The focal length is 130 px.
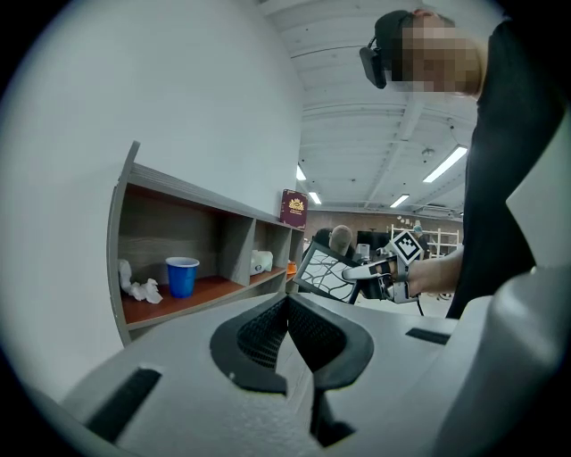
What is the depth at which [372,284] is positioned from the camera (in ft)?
0.868

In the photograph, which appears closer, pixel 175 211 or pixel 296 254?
pixel 175 211

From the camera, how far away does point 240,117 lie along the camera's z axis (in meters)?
0.437

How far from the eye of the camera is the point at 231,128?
1.349ft

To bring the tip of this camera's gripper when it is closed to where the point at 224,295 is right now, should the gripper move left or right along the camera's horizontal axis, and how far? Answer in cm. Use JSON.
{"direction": "left", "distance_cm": 15.6}

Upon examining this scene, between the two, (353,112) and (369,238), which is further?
(369,238)

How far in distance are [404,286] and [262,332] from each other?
316 millimetres

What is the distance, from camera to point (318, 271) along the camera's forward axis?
1.006 ft

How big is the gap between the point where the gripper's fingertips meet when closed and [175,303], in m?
0.262

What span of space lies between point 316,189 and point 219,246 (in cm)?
433.8

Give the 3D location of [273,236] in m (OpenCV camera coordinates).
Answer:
(-0.062, 0.057, 0.702)

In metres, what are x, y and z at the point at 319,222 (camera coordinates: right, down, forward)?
(1.254, -0.127, 4.782)

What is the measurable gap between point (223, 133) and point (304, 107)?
175.4cm

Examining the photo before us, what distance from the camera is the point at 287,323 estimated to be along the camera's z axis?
0.312 feet

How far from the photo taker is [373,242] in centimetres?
430.3

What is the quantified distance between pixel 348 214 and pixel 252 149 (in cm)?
476.6

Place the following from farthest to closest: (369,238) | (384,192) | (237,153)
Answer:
(369,238) > (384,192) > (237,153)

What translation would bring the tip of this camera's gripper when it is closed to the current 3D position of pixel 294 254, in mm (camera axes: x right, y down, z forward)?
(58, 143, 798)

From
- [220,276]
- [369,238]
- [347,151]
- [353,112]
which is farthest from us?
[369,238]

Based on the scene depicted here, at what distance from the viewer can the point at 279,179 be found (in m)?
0.799

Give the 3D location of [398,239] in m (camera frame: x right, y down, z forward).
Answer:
(0.256, 0.031, 0.252)

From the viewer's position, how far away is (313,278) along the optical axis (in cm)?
30.1

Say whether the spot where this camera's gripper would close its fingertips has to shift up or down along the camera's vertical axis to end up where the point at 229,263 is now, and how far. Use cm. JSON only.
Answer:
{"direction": "down", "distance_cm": 6.7}

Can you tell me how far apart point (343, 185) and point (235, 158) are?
13.024 feet

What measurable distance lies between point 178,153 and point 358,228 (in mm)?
5146

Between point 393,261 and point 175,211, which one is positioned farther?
point 175,211

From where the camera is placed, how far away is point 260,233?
0.654m
